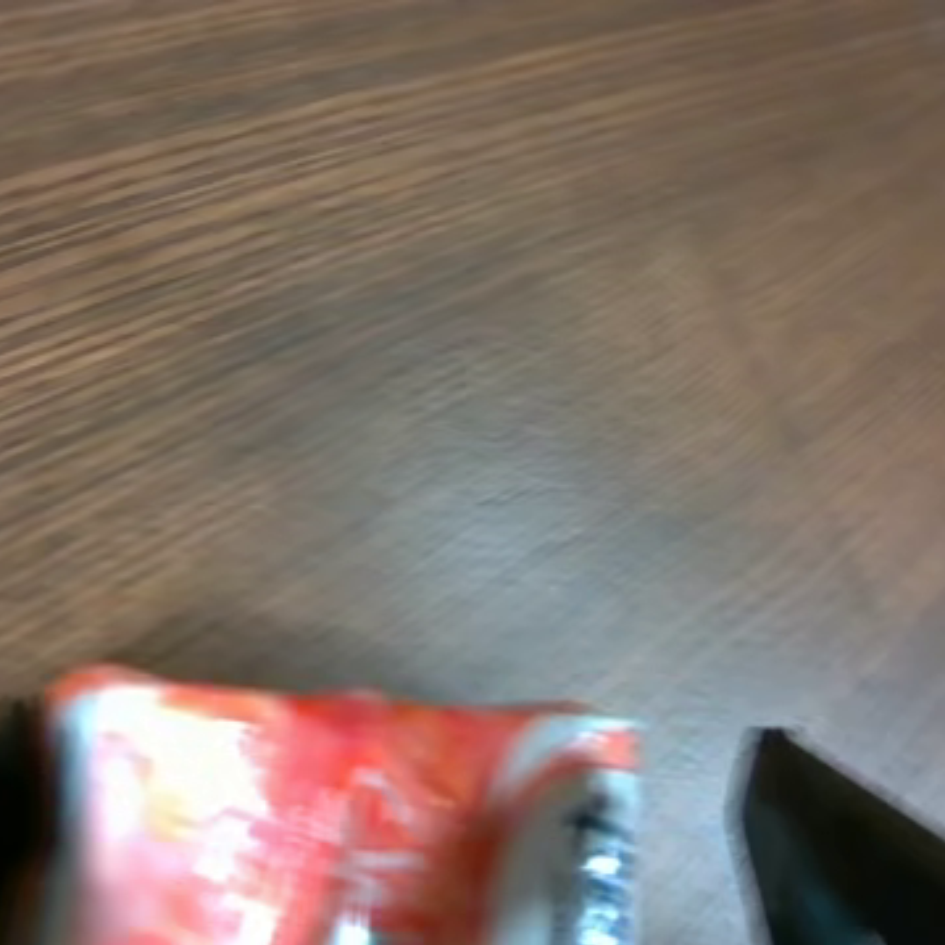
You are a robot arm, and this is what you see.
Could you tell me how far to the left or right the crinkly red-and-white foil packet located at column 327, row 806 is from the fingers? left 0.5 cm
